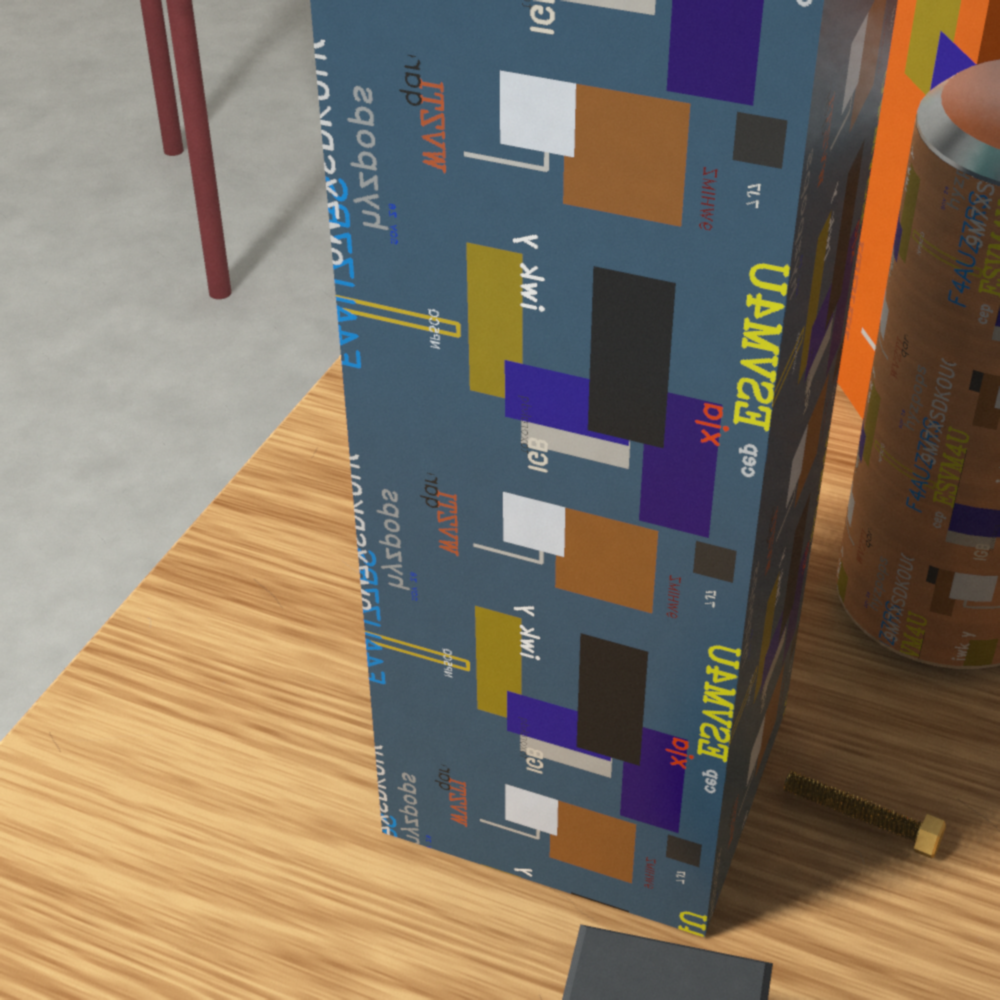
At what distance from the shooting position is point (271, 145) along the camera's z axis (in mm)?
2295

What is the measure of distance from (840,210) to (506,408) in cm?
6.2

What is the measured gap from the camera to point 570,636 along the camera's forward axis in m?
0.289

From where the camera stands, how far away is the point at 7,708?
148.6 cm

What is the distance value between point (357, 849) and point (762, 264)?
17.5 centimetres

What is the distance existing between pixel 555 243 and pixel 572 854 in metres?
0.142

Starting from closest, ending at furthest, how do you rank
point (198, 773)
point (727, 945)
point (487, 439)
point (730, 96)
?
point (730, 96) → point (487, 439) → point (727, 945) → point (198, 773)

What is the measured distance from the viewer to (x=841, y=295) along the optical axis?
0.946 feet

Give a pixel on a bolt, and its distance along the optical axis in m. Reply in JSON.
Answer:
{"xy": [870, 813], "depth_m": 0.348}

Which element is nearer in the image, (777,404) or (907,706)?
(777,404)

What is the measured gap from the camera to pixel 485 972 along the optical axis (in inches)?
12.77

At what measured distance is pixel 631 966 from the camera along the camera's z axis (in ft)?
0.935

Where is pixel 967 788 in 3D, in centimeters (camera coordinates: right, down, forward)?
(10.3, 6.4, 35.9)

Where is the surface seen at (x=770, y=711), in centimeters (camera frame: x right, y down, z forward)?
(5.7, 4.5, 34.5)

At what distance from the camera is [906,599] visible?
374mm

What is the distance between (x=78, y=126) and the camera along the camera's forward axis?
7.684 ft

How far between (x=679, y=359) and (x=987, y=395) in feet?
0.376

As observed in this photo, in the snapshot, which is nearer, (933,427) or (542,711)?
(542,711)
